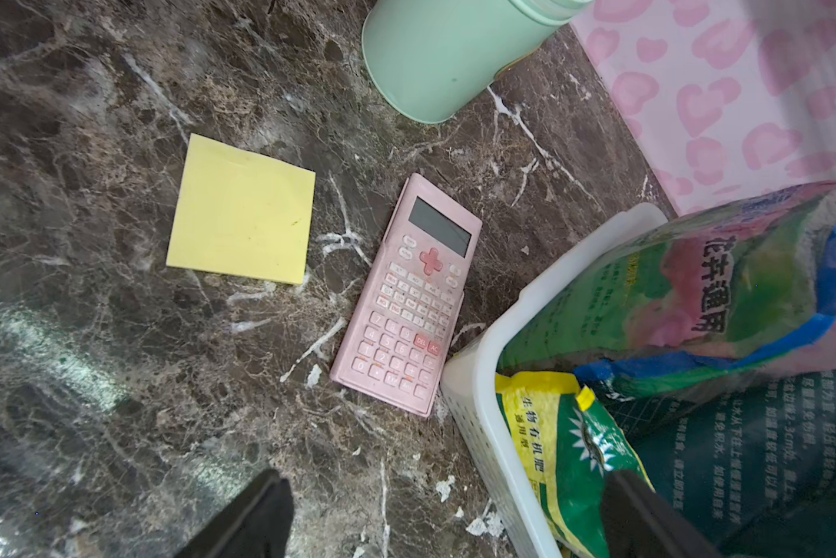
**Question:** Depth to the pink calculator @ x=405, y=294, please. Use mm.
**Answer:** roughly 295 mm

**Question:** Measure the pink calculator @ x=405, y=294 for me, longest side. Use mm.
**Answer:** roughly 160 mm

